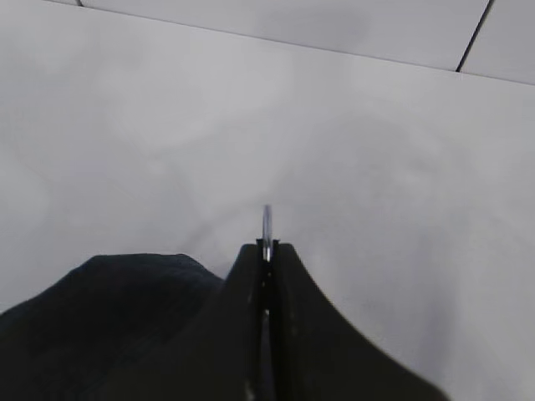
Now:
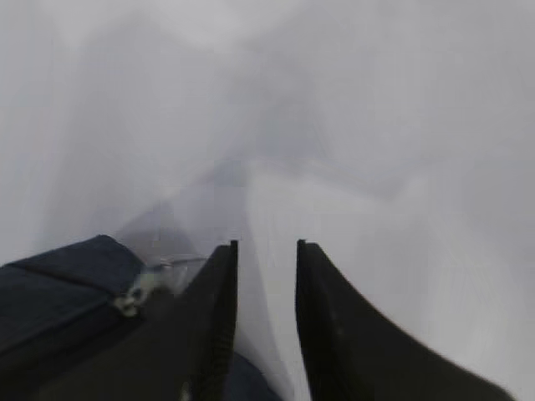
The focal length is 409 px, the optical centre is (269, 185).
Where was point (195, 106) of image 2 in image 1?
[243, 216]
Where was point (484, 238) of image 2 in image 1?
[416, 335]
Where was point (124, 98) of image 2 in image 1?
[192, 199]
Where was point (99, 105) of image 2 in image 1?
[171, 200]
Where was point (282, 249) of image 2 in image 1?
hidden
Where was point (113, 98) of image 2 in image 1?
[183, 198]
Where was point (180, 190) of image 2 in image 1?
[222, 270]
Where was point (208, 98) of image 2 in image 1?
[253, 213]
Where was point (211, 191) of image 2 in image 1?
hidden
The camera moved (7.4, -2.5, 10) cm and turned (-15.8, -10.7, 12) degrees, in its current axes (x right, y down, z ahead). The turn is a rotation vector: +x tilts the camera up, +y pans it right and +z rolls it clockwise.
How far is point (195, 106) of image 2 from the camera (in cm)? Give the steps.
Match in image 1: (243, 216)
Lens distortion: small
Corrected for the turn = (243, 216) rotated by (15.8, 10.7, -12) degrees = (315, 99)
Parallax in x = 315 - 195 = 120 px
Pixels from centre = 315 - 269 = 46 px
Depth = (focal length · move right - pixels from centre · move ahead) / parallax = (409 · 7.4 - 46 · 10) / 120 = (3026.6 - 460) / 120 = 2566.6 / 120 = 21.4 cm
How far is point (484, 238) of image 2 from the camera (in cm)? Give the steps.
Match in image 1: (416, 335)
Lens distortion: small
Corrected for the turn = (416, 335) rotated by (15.8, 10.7, -12) degrees = (517, 182)
Parallax in y = 182 - 238 = -56 px
Pixels from centre = 182 - 185 = -3 px
Depth = (focal length · move down - pixels from centre · move ahead) / parallax = (409 · (-2.5) - (-3) · 10) / (-56) = (-1022.5 - (-30)) / (-56) = -992.5 / (-56) = 17.7 cm
